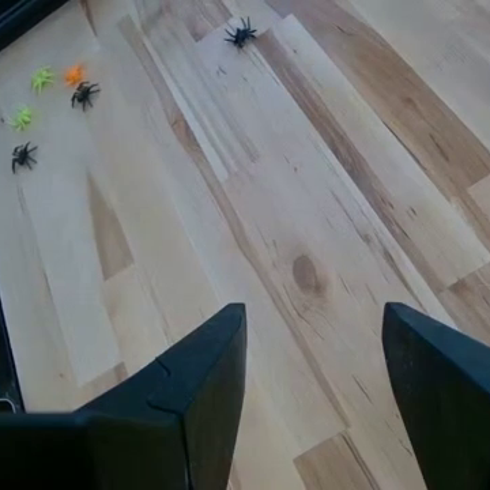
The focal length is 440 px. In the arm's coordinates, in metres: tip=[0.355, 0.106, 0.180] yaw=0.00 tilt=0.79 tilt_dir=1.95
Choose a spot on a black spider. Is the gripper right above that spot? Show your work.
Black spider: pixel (245, 33)
Going straight down, the gripper lands at: (400, 374)
Offset right in the picture: about -0.113 m
Offset up in the picture: about 0.308 m
Picture right, in the arm's axes = (cos(yaw), sin(yaw)) = (cos(0.00), sin(0.00)) = (1.000, 0.000)
Picture up, in the arm's axes = (-sin(yaw), cos(yaw)) = (0.000, 1.000)
Move = offset right * picture right + offset up * picture up = -0.113 * (1.000, 0.000) + 0.308 * (0.000, 1.000) = (-0.113, 0.308) m
Target = tip + move = (0.355, 0.106) + (-0.113, 0.308) = (0.242, 0.414) m
Length of the move = sqrt((-0.113)^2 + 0.308^2) = 0.328 m
Lined up (within 0.02 m)? 0.328 >= 0.02, so no
